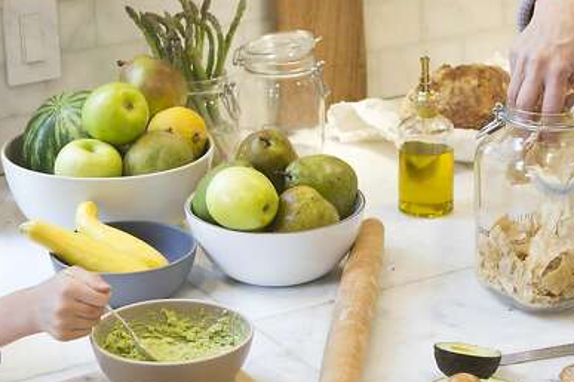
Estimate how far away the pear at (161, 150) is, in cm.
208.0
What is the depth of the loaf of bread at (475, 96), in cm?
241.4
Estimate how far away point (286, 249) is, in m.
1.946
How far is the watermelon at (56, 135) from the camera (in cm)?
212.9
